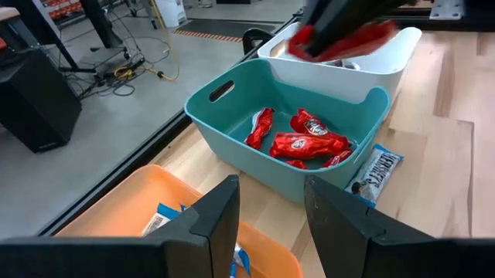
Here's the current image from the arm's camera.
<question>I'm trying to aim at the orange basket at (117, 217) — tell me the sideways and up/down shift. [millimetres]</question>
<answer>Adjust 138 millimeters left and 97 millimeters down.</answer>
<question>Estimate how much forward motion is left before the fingertips come level with the orange basket at (117, 217). [millimetres]</question>
<answer>Approx. 105 millimeters.</answer>
